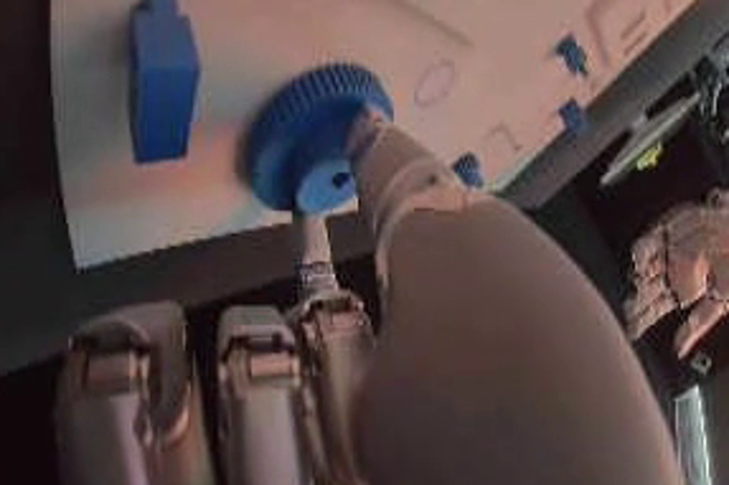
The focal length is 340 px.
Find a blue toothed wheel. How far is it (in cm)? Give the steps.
Location: (316, 135)
Opposite edges: (274, 210), (350, 63)
Apparent span = √((350 − 274)² + (210 − 63)²) = 165 px
True span ≈ 6.0 cm
Distance from the camera = focal length × true span / apparent span = 340 × 6.0 / 165 = 12.4 cm
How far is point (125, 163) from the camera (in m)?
0.086
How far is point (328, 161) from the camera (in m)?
0.126
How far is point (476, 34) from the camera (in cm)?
13.6
